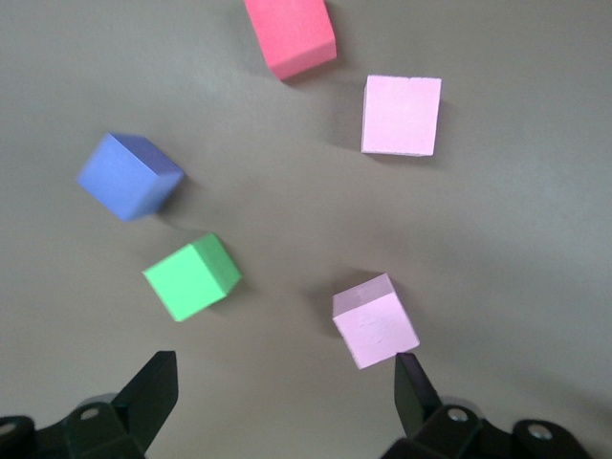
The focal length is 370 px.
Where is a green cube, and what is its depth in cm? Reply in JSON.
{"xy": [192, 275], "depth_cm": 35.8}
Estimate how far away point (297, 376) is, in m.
0.438
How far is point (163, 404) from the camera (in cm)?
13.9
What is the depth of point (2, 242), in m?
0.436
